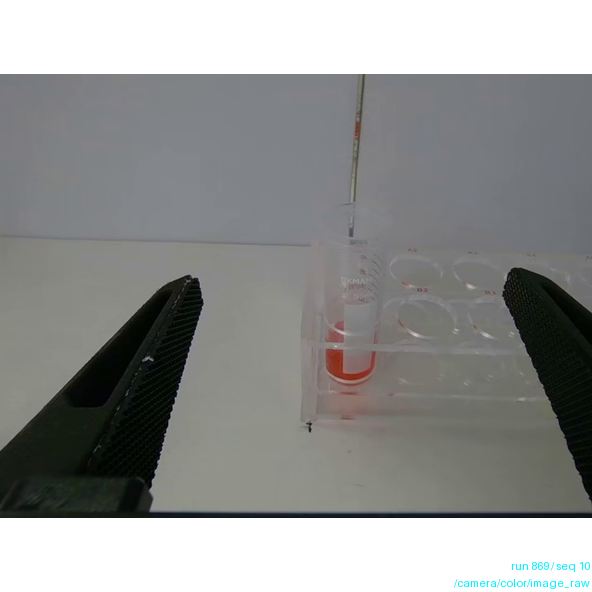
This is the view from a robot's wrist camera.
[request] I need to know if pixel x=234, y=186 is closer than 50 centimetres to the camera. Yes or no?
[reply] yes
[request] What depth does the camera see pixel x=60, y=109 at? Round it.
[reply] ~30 centimetres
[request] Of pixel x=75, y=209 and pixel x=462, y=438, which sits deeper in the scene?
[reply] pixel x=75, y=209
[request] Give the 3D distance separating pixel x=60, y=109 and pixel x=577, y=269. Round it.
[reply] ~43 centimetres
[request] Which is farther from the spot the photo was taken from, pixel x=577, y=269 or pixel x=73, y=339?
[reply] pixel x=577, y=269
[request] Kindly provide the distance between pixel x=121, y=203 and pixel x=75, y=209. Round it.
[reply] ~4 centimetres
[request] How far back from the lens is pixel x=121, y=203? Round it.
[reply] ~35 centimetres
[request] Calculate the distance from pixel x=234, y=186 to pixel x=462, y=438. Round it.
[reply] ~25 centimetres
